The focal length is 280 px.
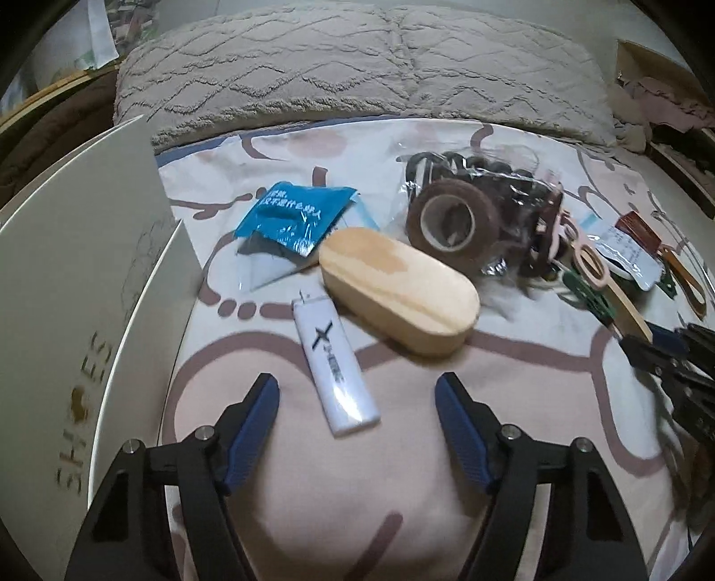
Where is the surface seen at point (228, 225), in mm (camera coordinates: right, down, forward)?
(-102, -65, 199)

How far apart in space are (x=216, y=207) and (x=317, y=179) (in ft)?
0.328

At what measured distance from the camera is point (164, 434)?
0.099 meters

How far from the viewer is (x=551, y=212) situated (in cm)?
11.0

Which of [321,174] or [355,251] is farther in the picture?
[321,174]

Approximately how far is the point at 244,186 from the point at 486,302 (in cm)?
23.2

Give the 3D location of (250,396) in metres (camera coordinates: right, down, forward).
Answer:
(-0.039, 0.034, 0.094)

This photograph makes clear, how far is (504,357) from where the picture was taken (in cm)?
11.6

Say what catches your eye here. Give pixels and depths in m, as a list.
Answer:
- white lighter (334, 364): 0.116 m

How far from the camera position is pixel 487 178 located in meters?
0.118

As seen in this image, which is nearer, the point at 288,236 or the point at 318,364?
the point at 318,364

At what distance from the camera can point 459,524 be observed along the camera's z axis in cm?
7.4

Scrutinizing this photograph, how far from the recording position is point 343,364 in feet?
0.379

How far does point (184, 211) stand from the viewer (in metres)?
0.221

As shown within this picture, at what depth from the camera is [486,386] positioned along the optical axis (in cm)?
10.9

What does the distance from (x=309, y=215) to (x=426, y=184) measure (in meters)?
0.070

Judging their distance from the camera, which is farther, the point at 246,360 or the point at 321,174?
the point at 321,174

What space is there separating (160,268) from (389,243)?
119mm
